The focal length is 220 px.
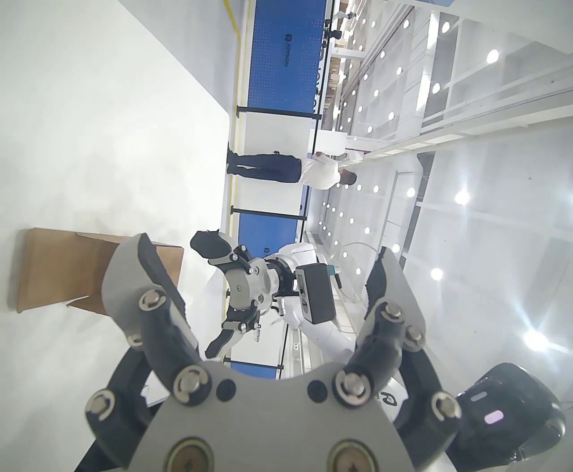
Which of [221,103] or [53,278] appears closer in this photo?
[53,278]

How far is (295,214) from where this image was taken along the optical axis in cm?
331.5

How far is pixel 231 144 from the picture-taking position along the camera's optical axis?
291.9 cm

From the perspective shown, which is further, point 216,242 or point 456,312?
point 456,312

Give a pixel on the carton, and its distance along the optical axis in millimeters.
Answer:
(49, 268), 203 millimeters

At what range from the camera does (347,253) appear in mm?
6288

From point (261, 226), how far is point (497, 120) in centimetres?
352.1

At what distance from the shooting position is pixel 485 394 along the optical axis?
418 millimetres

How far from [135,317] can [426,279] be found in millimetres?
5241

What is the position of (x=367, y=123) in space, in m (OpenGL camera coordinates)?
(2.378, 2.976, -5.330)

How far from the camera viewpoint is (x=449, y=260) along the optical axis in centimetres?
375.6

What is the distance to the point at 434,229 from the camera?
4.041m

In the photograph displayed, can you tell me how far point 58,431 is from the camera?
22.1 centimetres

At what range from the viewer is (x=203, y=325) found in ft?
8.707

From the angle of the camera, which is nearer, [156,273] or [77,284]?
[156,273]

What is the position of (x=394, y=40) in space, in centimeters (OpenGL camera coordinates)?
(256.0, 422.3, -420.4)

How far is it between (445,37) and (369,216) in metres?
3.767

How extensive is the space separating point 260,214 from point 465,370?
4373mm
